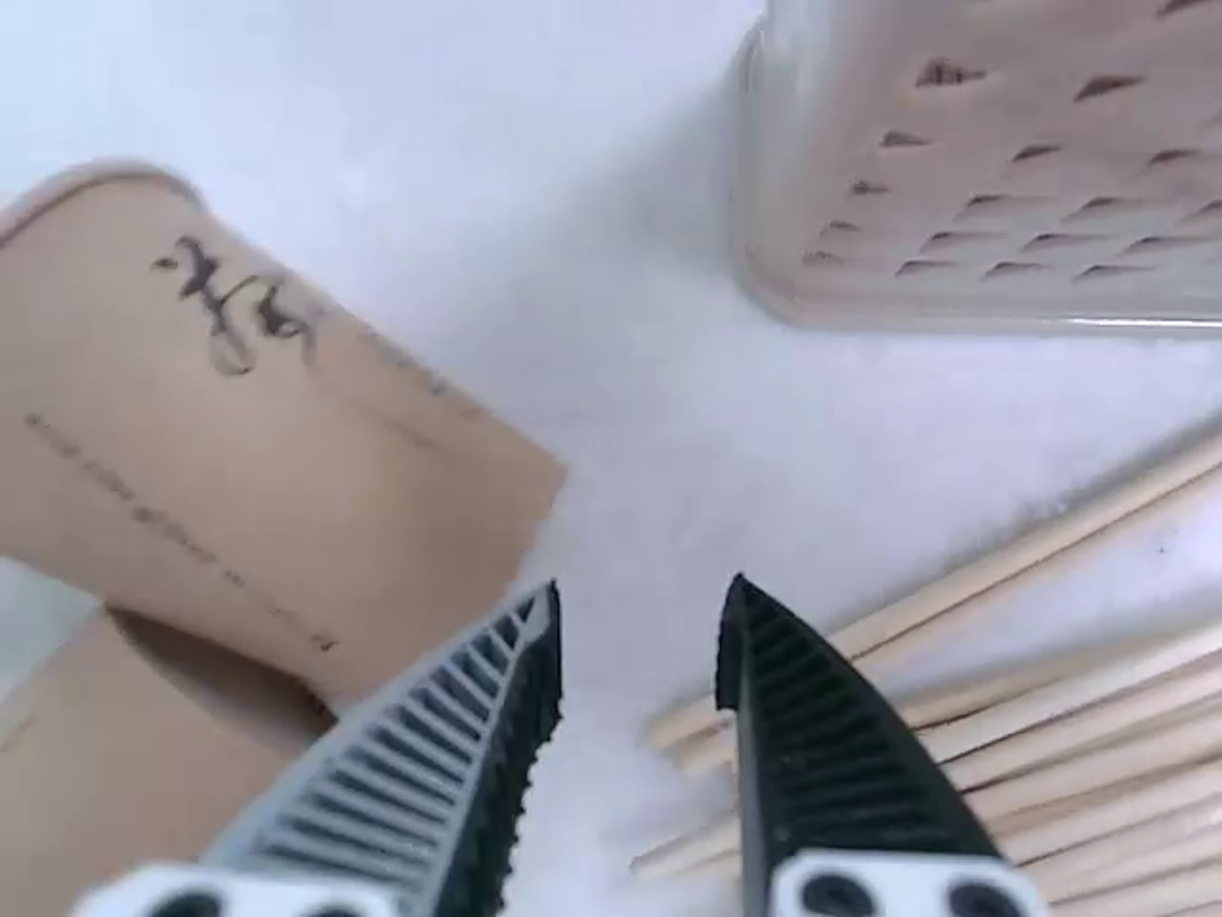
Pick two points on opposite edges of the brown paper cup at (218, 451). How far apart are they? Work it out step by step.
Real size ~ 5.6 cm
Opposite edges: (108, 600), (329, 303)
Apparent size = sqrt((329 - 108)**2 + (600 - 303)**2) = 370 px
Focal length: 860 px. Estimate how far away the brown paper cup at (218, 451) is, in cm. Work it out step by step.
Distance = focal length * real size / apparent size = 860 * 5.6 / 370 = 13.0 cm
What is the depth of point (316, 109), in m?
0.191
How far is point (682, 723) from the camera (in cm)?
17.4
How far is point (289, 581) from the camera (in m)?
0.127
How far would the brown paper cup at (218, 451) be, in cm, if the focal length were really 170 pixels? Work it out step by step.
Distance = focal length * real size / apparent size = 170 * 5.6 / 370 = 2.6 cm
